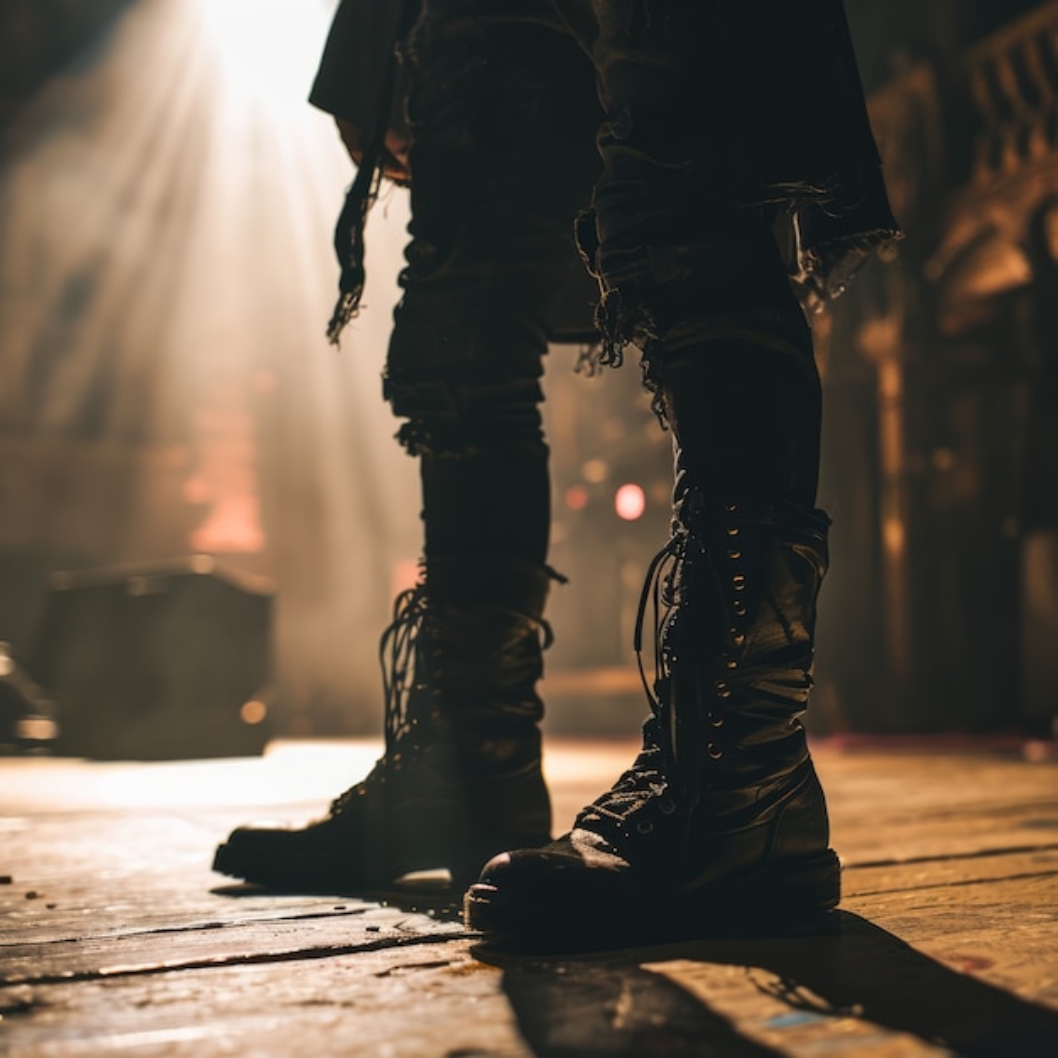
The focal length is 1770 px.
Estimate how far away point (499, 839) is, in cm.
144.9
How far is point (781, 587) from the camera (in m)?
1.229
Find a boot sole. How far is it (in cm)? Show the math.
Position in the image: (666, 910)
Edges: (467, 927), (839, 896)
Span in pixels = sqrt((839 - 467)^2 + (927 - 896)^2) = 373 px
Physical span: about 25.2 cm
Distance = focal length * physical span / span in pixels = 1770 * 25.2 / 373 = 119.6 cm
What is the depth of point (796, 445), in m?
1.254
